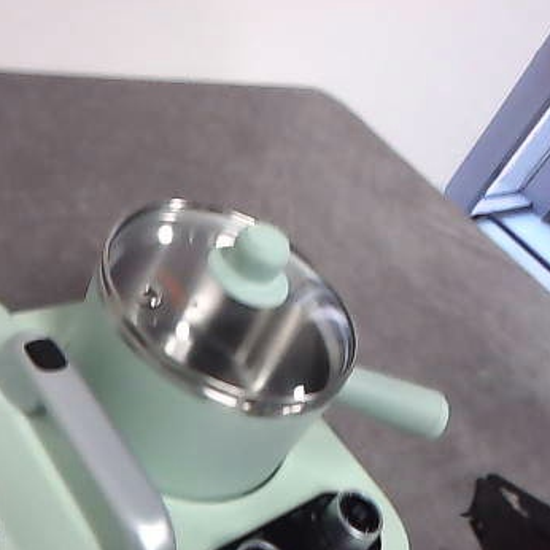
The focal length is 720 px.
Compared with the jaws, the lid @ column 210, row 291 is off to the left.
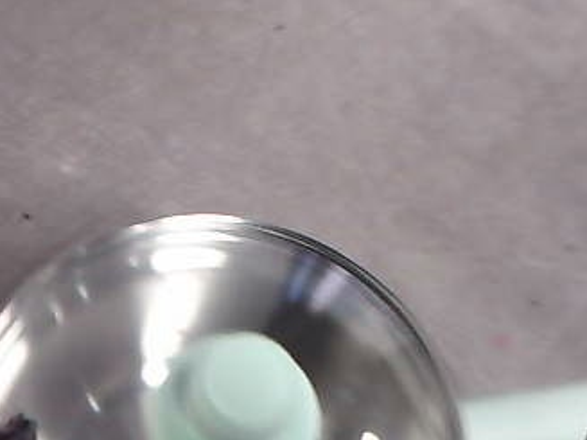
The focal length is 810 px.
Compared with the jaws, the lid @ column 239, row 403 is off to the left.
